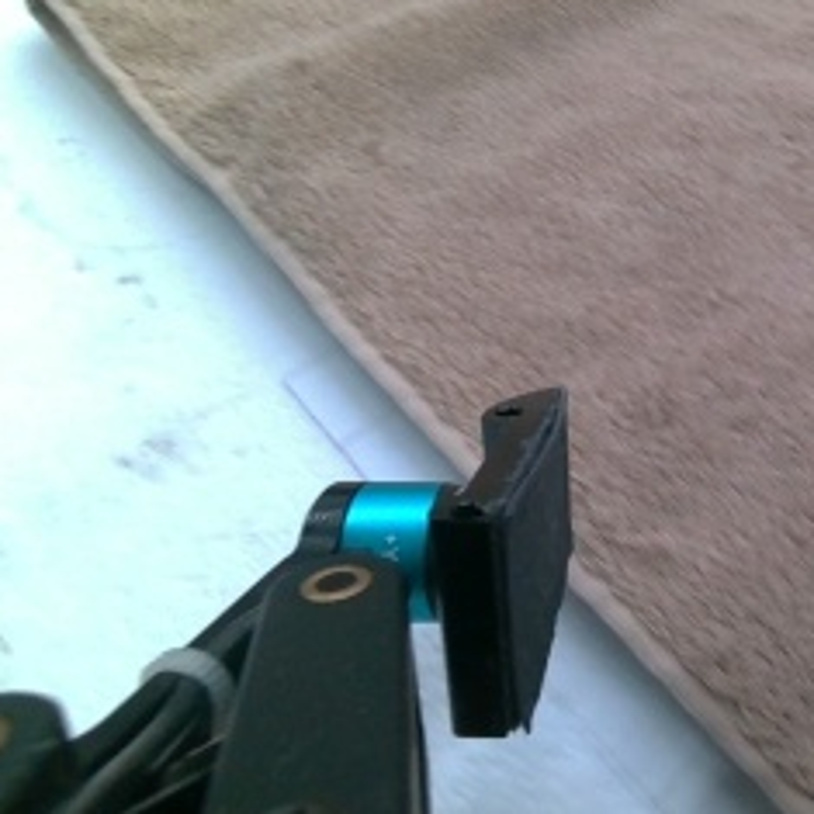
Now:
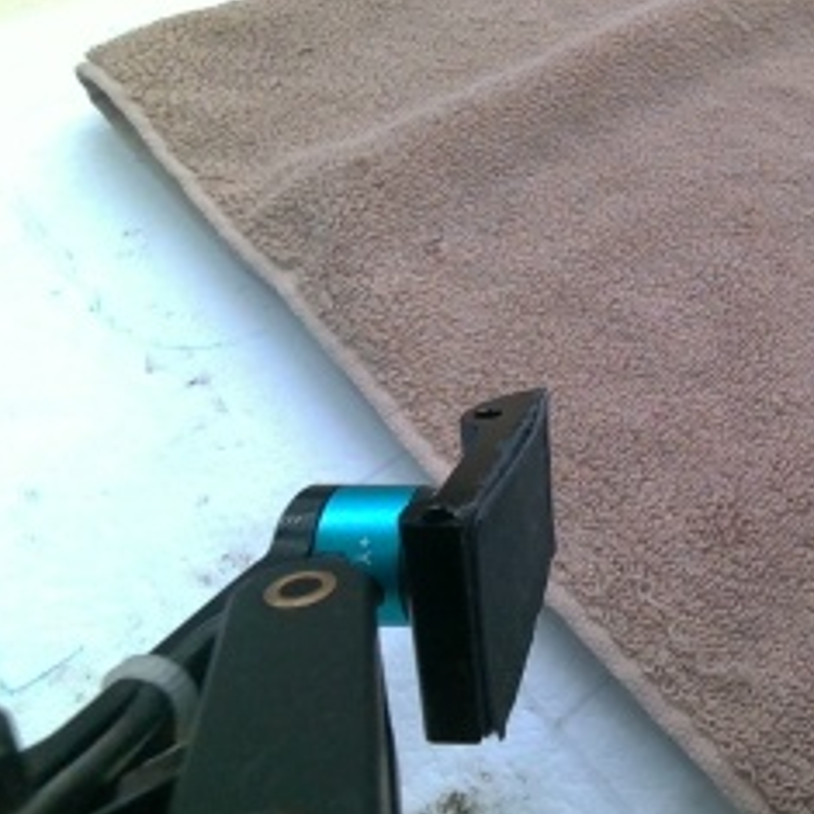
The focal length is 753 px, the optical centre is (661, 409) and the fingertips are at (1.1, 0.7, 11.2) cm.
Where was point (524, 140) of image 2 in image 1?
[472, 52]
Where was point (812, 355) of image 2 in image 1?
[750, 255]
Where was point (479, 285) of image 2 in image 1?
[419, 188]
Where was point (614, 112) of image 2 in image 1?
[565, 32]
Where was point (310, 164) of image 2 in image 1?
[249, 67]
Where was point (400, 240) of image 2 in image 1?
[338, 140]
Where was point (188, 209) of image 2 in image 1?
[124, 114]
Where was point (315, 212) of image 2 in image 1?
[253, 111]
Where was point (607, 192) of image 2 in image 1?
[554, 105]
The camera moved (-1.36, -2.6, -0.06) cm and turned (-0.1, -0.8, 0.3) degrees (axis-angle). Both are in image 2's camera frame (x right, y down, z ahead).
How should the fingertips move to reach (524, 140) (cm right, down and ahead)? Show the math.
In image 1: (472, 52)
Lens distortion: small
Without the rotation = (472, 52) rotated by (0.1, 0.8, -0.3) degrees = (481, 53)
Disparity in y = 53 - 140 = -87 px
Pixels from centre = 53 - 409 = -356 px
Depth = (focal length * move down - pixels from centre * move ahead) / disparity = (753 * (-2.6) - (-356) * (-0.06)) / (-87) = (-1957.8 - 21.36) / (-87) = -1979.16 / (-87) = 22.7 cm
Right of the camera = (x - centre x) * depth / focal length = (524 - 661) * 22.7 / 753 = -4.1 cm
Down from the camera = (y - centre y) * depth / focal length = (140 - 409) * 22.7 / 753 = -8.1 cm
Offset = (right, down, depth) - fingertips = (-4.1, -8.1, 22.7) - (1.1, 0.7, 11.2) = (-5.2, -8.8, 11.5) cm
Would closing now pinch that exact spot? no
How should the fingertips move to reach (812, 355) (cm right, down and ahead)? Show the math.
In image 1: (750, 255)
Lens distortion: small
Without the rotation = (750, 255) rotated by (0.1, 0.8, -0.3) degrees = (760, 253)
Disparity in y = 253 - 355 = -102 px
Pixels from centre = 253 - 409 = -156 px
Depth = (focal length * move down - pixels from centre * move ahead) / disparity = (753 * (-2.6) - (-156) * (-0.06)) / (-102) = (-1957.8 - 9.36) / (-102) = -1967.16 / (-102) = 19.3 cm
Right of the camera = (x - centre x) * depth / focal length = (812 - 661) * 19.3 / 753 = 3.9 cm
Down from the camera = (y - centre y) * depth / focal length = (355 - 409) * 19.3 / 753 = -1.4 cm
Offset = (right, down, depth) - fingertips = (3.9, -1.4, 19.3) - (1.1, 0.7, 11.2) = (2.8, -2.1, 8.1) cm
Would closing now pinch that exact spot? no
